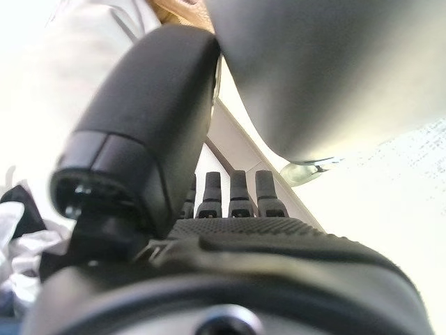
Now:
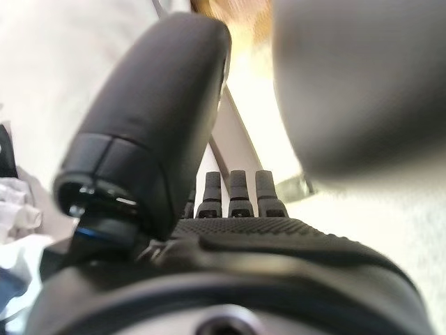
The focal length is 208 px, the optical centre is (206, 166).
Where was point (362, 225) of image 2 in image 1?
[376, 193]
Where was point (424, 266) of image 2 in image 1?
[444, 219]
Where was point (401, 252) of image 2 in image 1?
[419, 210]
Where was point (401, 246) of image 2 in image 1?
[418, 205]
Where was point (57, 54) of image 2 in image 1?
[53, 102]
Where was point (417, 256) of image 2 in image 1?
[435, 210]
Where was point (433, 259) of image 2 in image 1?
out of view
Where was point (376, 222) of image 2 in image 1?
[389, 187]
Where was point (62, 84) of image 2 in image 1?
[65, 130]
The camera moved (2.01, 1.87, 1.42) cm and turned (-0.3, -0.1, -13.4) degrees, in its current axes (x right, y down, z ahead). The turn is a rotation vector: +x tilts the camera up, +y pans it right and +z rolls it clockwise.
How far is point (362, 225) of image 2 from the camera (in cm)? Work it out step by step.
Same point in image 1: (376, 193)
Lens distortion: small
Without the rotation = (376, 193) rotated by (0.3, 0.1, 13.4) degrees = (366, 231)
Shift in y = 231 - 225 = 6 px, too small to triangulate
Estimated depth ≈ 49.0 cm
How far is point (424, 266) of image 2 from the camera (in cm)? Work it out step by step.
Same point in image 1: (444, 219)
Lens distortion: small
Without the rotation = (444, 219) rotated by (0.3, 0.1, 13.4) degrees = (426, 272)
Shift in y = 272 - 266 = 6 px, too small to triangulate
Estimated depth ≈ 43.8 cm
